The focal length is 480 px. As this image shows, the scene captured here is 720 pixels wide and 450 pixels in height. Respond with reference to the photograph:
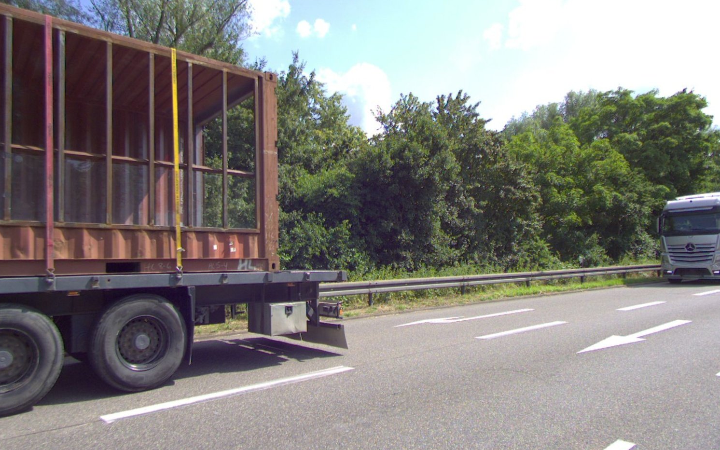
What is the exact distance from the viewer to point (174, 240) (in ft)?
17.6

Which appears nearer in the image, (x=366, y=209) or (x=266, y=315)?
(x=266, y=315)

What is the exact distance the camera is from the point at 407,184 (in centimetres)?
1806

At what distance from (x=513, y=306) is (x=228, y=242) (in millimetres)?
9682

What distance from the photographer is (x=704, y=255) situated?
71.1 ft

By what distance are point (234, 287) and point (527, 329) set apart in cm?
555

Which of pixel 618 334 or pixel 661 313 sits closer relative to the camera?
pixel 618 334

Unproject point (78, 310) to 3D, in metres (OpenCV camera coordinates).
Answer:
(-3.16, 0.93, 5.10)

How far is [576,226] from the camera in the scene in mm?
33865

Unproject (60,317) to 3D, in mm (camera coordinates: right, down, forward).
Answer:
(-3261, 967, 4935)

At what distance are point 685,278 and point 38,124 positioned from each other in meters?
25.9

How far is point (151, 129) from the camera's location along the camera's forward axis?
7590 millimetres

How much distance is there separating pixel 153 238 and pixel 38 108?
318 cm

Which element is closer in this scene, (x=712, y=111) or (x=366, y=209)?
(x=366, y=209)

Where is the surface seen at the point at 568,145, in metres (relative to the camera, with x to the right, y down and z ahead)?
(12.71, -4.65, 30.90)

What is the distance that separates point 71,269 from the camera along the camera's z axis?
4662mm

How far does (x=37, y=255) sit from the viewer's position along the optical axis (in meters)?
4.44

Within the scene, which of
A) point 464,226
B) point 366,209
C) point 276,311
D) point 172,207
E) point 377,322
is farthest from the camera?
point 464,226

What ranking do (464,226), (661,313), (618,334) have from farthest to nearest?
(464,226) → (661,313) → (618,334)

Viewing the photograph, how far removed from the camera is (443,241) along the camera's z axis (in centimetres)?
1985

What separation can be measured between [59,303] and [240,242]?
2.12 metres

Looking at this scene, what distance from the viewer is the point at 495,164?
23.2 meters

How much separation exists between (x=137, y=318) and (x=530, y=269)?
16.7m
